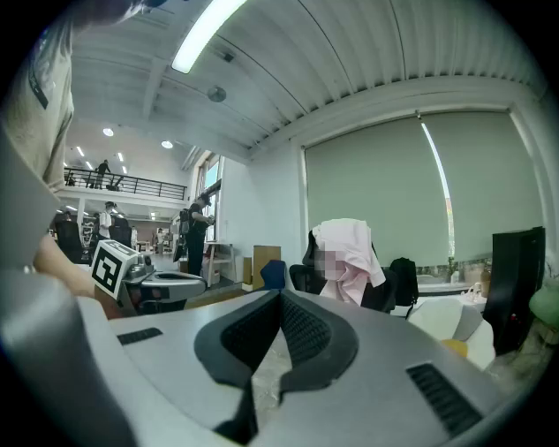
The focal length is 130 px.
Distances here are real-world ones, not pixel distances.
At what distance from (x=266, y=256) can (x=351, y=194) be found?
1.594 m

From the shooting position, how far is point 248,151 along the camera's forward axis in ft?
8.448

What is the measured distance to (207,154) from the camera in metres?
4.725

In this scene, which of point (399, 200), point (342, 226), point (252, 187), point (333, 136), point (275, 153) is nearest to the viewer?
point (342, 226)

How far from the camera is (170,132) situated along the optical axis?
145.9cm

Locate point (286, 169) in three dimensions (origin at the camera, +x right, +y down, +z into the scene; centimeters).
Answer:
(11.1, -85.8, 201.5)

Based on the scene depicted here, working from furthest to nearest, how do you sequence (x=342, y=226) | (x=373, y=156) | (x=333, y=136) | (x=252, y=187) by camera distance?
(x=252, y=187) > (x=333, y=136) > (x=373, y=156) > (x=342, y=226)

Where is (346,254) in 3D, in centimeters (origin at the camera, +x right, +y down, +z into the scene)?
(22.4, 10.5, 41.3)

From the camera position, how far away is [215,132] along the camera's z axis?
1.991 meters

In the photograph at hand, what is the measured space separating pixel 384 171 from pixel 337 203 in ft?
2.348

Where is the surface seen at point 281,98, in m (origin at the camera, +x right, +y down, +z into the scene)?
(0.022, -1.687, 1.407)

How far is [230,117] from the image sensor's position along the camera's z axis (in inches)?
66.20

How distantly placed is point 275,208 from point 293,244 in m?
0.642

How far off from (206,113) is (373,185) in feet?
8.390

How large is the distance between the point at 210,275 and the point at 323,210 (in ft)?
6.818

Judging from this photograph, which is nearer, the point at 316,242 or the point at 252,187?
the point at 316,242

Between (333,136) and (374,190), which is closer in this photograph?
(374,190)

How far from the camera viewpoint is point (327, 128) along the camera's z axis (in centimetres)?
163.7

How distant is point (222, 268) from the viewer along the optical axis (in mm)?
2665

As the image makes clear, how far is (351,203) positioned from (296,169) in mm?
925

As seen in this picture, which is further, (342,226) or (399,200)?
(399,200)

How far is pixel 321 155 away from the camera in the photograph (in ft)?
6.096

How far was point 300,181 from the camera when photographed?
1.899 metres
